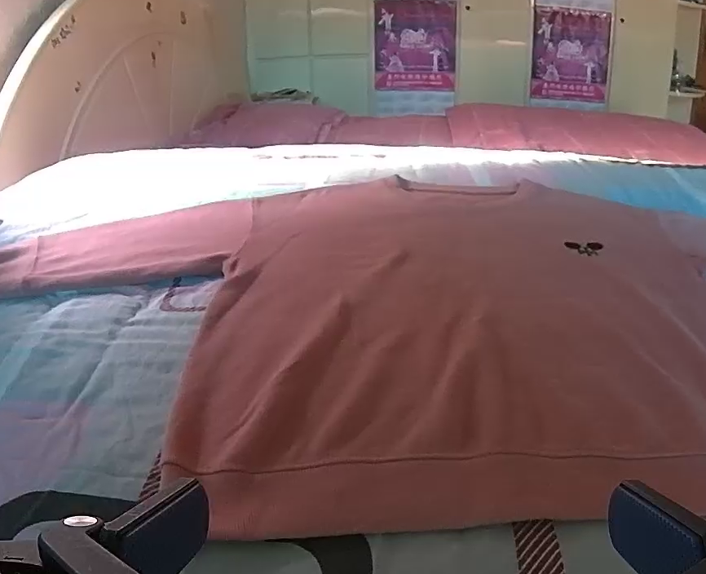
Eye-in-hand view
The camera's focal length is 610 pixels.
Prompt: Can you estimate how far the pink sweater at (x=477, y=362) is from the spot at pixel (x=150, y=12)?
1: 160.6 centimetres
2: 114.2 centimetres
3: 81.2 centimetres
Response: 1

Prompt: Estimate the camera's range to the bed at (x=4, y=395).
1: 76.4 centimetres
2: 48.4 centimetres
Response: 2

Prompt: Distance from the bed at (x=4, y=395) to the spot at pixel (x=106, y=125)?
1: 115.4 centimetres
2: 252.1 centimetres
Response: 1

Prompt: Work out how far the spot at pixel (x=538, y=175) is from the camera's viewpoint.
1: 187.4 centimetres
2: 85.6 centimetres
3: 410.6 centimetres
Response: 2

